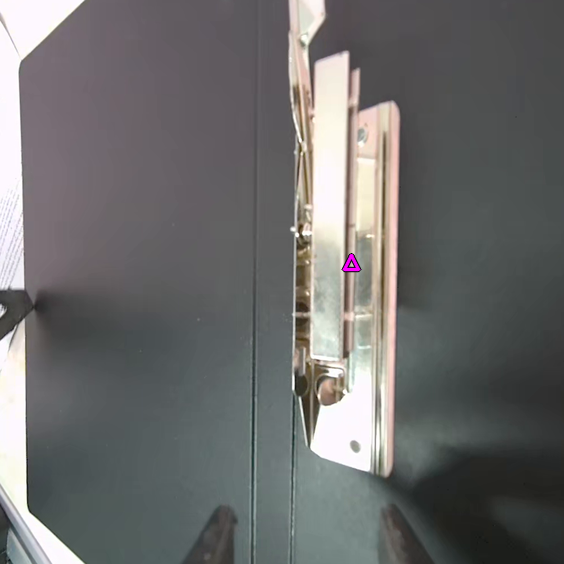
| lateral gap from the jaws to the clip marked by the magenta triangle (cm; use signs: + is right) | 1.3 |
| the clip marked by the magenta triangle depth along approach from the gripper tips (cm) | 2.9 |
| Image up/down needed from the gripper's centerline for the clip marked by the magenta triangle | up |
